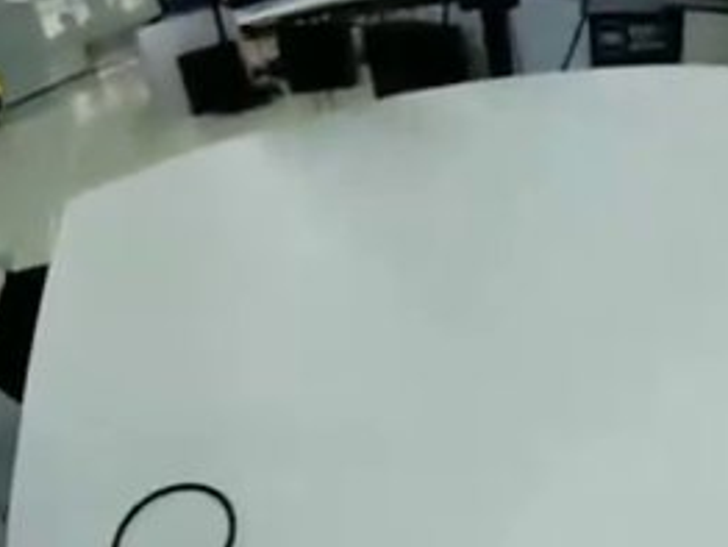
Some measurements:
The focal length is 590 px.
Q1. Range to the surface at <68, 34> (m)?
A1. 4.761 m

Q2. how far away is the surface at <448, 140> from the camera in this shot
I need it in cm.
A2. 43.1 cm

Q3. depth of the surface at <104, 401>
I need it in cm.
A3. 22.8 cm

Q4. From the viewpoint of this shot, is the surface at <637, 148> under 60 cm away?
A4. yes

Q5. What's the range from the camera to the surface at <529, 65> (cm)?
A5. 206.5 cm

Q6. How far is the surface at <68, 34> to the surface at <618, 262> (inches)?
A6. 228.6 in

